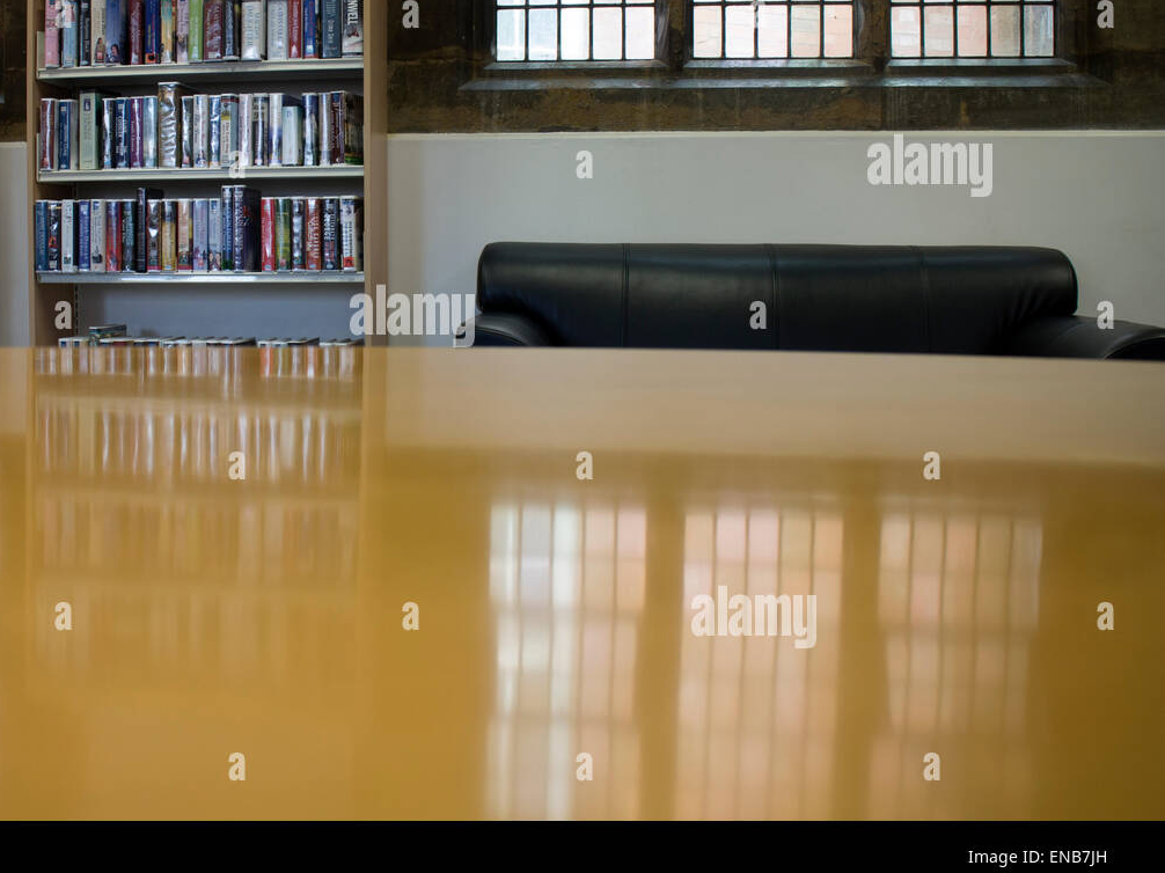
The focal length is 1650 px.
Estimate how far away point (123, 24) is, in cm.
454.4
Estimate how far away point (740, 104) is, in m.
4.628
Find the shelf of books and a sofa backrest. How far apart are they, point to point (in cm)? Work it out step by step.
Shelf of books: at (207, 90), depth: about 471.3 cm
Sofa backrest: at (783, 288), depth: about 432.4 cm
Offset in the image plane: about 166.1 cm
Depth offset = 471.3 - 432.4 = 38.9 cm
Straight-line distance = sqrt(offset in the image plane^2 + depth offset^2) = sqrt(166.1^2 + 38.9^2) = 170.6 cm
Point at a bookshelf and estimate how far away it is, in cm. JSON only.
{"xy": [276, 75], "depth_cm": 456.1}
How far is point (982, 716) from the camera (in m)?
1.465
